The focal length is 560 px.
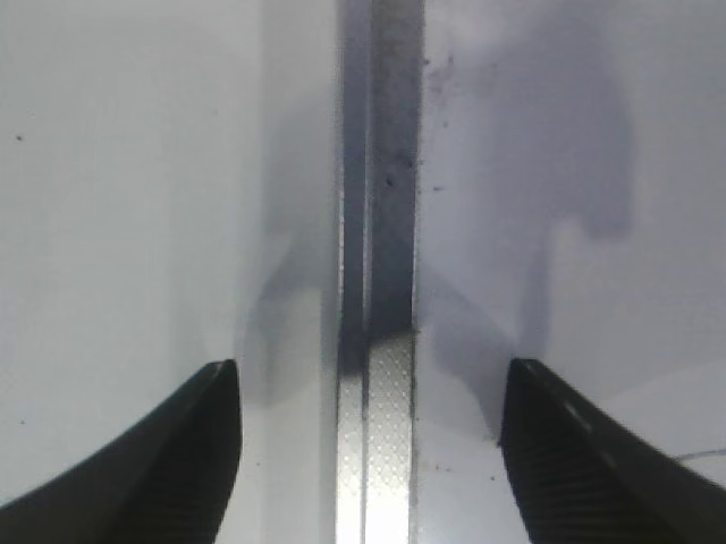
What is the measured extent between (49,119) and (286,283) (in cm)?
5.9

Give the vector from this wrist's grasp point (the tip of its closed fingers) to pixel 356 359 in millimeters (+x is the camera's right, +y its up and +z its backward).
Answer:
(-4, 8, -3)

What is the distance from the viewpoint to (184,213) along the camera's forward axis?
119 mm

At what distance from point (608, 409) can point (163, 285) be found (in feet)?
0.337

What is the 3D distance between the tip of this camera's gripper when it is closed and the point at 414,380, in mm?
10

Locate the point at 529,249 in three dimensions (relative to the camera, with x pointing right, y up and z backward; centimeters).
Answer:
(3.6, 0.1, -12.1)

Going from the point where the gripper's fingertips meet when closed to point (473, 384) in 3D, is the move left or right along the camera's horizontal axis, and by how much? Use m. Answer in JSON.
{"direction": "right", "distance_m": 0.022}

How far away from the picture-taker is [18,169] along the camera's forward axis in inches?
4.55

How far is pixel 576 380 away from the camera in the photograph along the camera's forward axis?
0.126m

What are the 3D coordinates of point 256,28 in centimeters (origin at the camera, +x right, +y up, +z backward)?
(-2.2, 4.6, -11.4)

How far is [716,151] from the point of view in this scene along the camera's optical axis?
12.1 centimetres

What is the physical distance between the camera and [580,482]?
3.30 inches

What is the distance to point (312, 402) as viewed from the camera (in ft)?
0.416

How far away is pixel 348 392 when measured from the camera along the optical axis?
124 millimetres

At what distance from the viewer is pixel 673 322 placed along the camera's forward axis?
0.412 ft

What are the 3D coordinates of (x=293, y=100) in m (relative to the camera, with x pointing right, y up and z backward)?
(-0.015, 0.032, -0.117)

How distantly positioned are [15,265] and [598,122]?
126 mm

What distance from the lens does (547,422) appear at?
0.314ft

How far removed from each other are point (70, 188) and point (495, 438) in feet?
0.349

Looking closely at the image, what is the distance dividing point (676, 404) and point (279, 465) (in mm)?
92

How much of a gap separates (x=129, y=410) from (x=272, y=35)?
0.284ft
